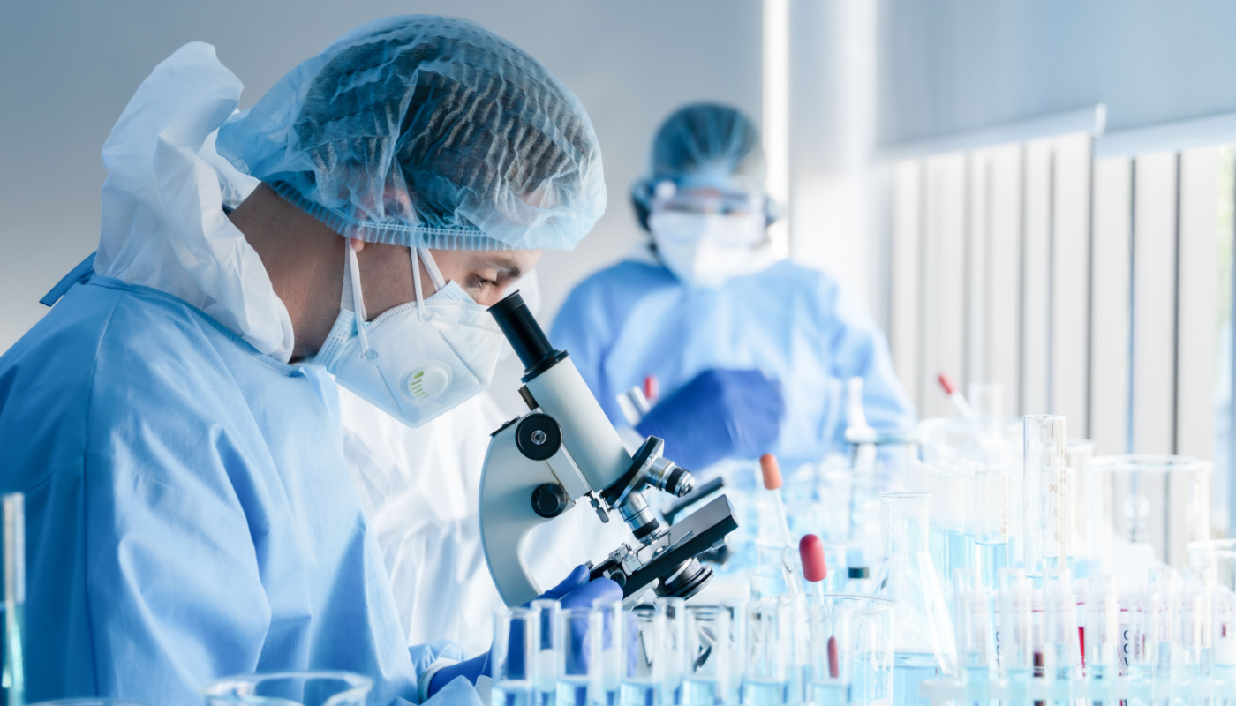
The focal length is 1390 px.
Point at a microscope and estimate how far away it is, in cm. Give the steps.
Position in the image: (584, 472)
Edge pixels: (490, 309), (682, 597)
Size in the image = sqrt((682 - 490)^2 + (597 - 309)^2) = 346 px
Actual size ≈ 23.8 cm
Distance from the camera = focal length * actual size / size in the image = 1390 * 23.8 / 346 = 95.6 cm
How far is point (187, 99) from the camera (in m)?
0.997
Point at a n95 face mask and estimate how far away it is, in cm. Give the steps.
Position in the image: (413, 346)
Edge pixels: (327, 339), (497, 356)
Size in the image = sqrt((497 - 327)^2 + (356 - 339)^2) = 171 px
Actual size ≈ 12.7 cm
Distance from the camera = focal length * actual size / size in the image = 1390 * 12.7 / 171 = 103.2 cm
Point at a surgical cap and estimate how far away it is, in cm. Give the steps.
Position in the image: (425, 141)
Edge pixels: (237, 115), (599, 167)
Size in the image = sqrt((599 - 237)^2 + (167 - 115)^2) = 366 px
Actual size ≈ 25.6 cm
Distance from the camera = focal length * actual size / size in the image = 1390 * 25.6 / 366 = 97.2 cm
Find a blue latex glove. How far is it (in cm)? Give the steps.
Position in the image: (560, 594)
Edge pixels: (429, 690), (609, 579)
Size in the image = sqrt((609 - 429)^2 + (690 - 579)^2) = 211 px
Actual size ≈ 13.9 cm
Distance from the camera = focal length * actual size / size in the image = 1390 * 13.9 / 211 = 91.6 cm
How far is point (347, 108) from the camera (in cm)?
96.3
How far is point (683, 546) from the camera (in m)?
0.910
